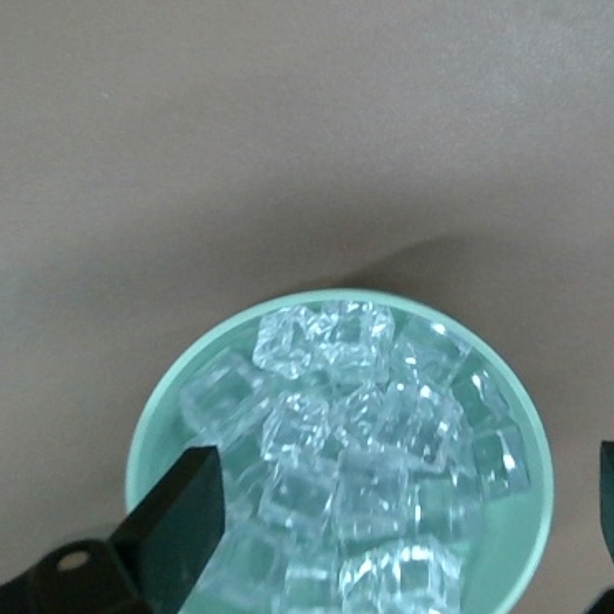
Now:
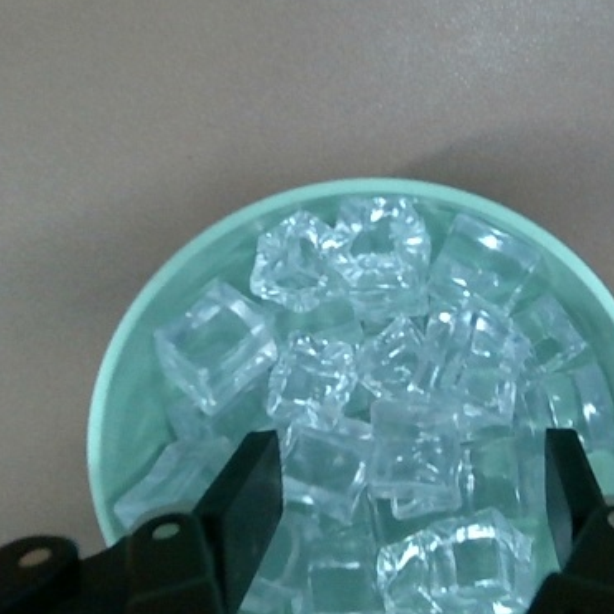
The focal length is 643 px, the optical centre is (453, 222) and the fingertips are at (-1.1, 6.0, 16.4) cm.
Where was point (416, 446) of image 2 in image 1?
[371, 486]
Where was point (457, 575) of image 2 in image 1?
[400, 586]
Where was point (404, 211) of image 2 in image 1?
[371, 307]
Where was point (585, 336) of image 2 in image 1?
[508, 405]
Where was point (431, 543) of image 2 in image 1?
[382, 560]
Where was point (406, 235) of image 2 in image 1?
[372, 324]
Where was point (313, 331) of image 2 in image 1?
[299, 390]
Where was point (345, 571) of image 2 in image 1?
[314, 579]
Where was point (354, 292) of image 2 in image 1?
[332, 365]
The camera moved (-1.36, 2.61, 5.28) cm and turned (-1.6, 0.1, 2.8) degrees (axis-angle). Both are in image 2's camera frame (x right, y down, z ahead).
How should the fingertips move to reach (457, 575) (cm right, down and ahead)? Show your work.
In image 1: (400, 586)
Lens distortion: small
Corrected for the turn = (400, 586) rotated by (1.6, -0.1, -2.8) degrees = (417, 565)
Disparity in x = 417 - 457 = -40 px
Pixels from centre = 417 - 453 = -36 px
Depth = (focal length * move right - pixels from centre * move ahead) / disparity = (643 * (-1.36) - (-36) * 5.28) / (-40) = (-874.48 - (-190.08)) / (-40) = -684.4 / (-40) = 17.1 cm
Right of the camera = (x - centre x) * depth / focal length = (457 - 453) * 17.1 / 643 = 0.1 cm
Down from the camera = (y - centre y) * depth / focal length = (575 - 222) * 17.1 / 643 = 9.4 cm
Offset = (right, down, depth) - fingertips = (0.1, 9.4, 17.1) - (-1.1, 6.0, 16.4) = (1.2, 3.4, 0.7) cm
Between the fingers? no
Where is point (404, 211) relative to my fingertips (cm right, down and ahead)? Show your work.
In image 1: (371, 307)
Lens distortion: small
Corrected for the turn = (371, 307) rotated by (1.6, -0.1, -2.8) degrees = (374, 293)
Disparity in y = 293 - 211 = 82 px
Pixels from centre = 293 - 222 = 71 px
Depth = (focal length * move down - pixels from centre * move ahead) / disparity = (643 * 2.61 - 71 * 5.28) / 82 = (1678.23 - 374.88) / 82 = 1303.35 / 82 = 15.9 cm
Right of the camera = (x - centre x) * depth / focal length = (404 - 453) * 15.9 / 643 = -1.2 cm
Down from the camera = (y - centre y) * depth / focal length = (211 - 222) * 15.9 / 643 = -0.3 cm
Offset = (right, down, depth) - fingertips = (-1.2, -0.3, 15.9) - (-1.1, 6.0, 16.4) = (-0.1, -6.3, -0.5) cm
Between the fingers? no
